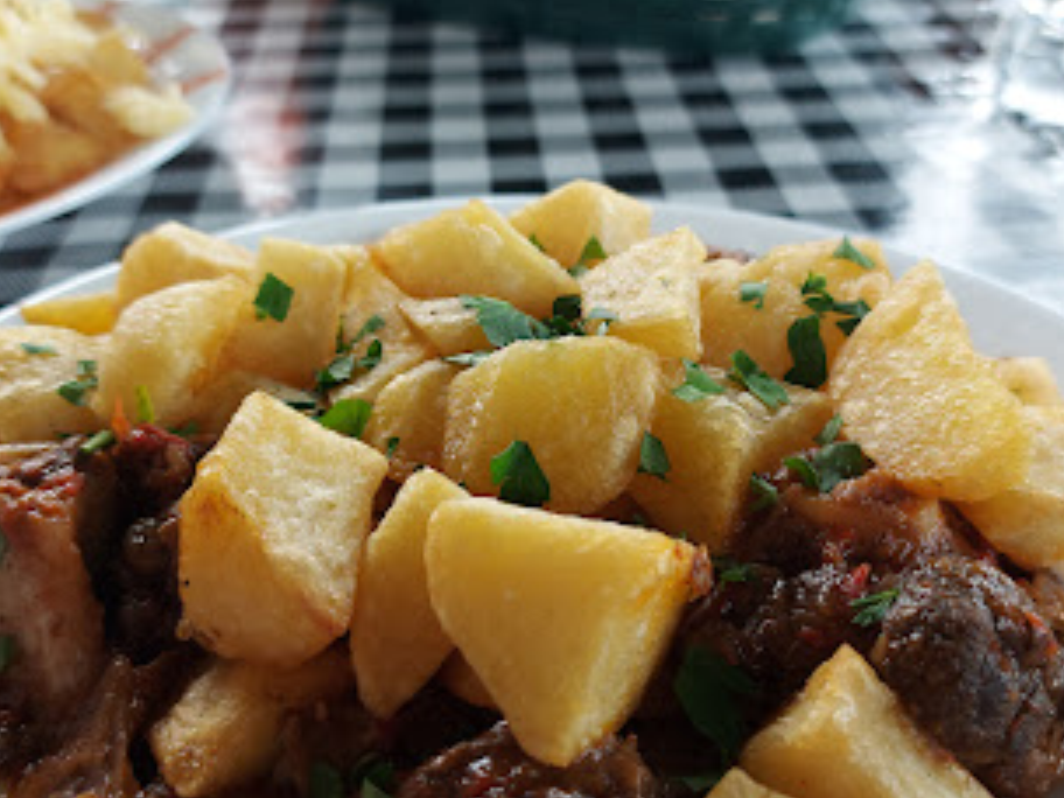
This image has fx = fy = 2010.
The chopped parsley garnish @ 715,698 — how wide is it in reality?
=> 11 mm
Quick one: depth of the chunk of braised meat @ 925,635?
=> 284 mm
